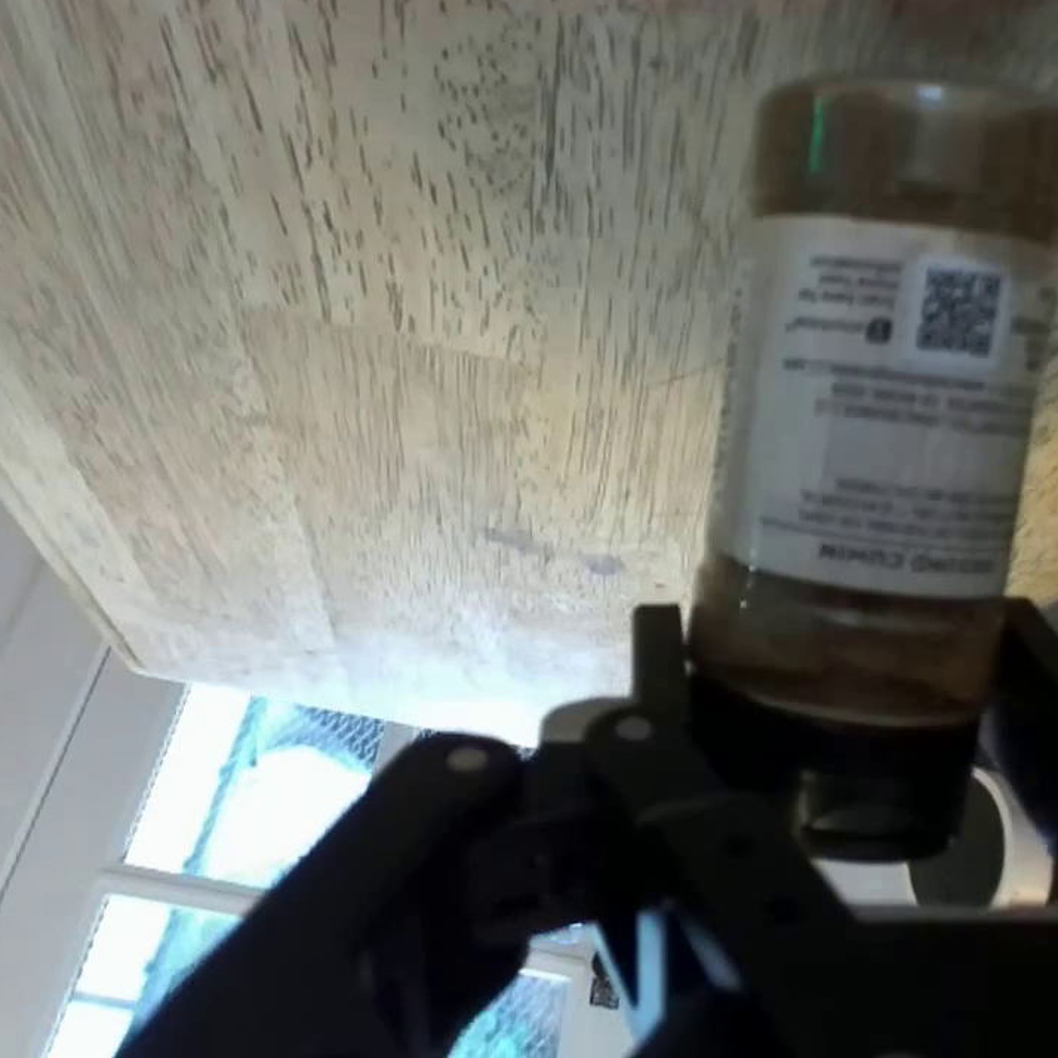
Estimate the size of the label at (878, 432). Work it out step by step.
Real size ≈ 4.4 cm
Endpoints: (860, 588), (903, 226)
Size in the image = √((903 - 860)² + (588 - 226)²) = 365 px
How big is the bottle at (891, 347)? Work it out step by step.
Real size ≈ 7.9 cm
Endpoints: (838, 725), (930, 79)
Size in the image = √((930 - 838)² + (725 - 79)²) = 653 px
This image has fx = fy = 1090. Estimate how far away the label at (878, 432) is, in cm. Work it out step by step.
Distance from the camera = focal length × real size / size in the image = 1090 × 4.4 / 365 = 13.1 cm
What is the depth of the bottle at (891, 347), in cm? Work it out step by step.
Distance from the camera = focal length × real size / size in the image = 1090 × 7.9 / 653 = 13.2 cm
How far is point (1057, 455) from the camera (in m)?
0.25
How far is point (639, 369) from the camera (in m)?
0.24
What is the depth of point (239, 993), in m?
0.08
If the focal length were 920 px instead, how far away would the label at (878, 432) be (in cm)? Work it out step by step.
Distance from the camera = focal length × real size / size in the image = 920 × 4.4 / 365 = 11.1 cm
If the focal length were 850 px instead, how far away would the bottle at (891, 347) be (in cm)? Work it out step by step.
Distance from the camera = focal length × real size / size in the image = 850 × 7.9 / 653 = 10.3 cm
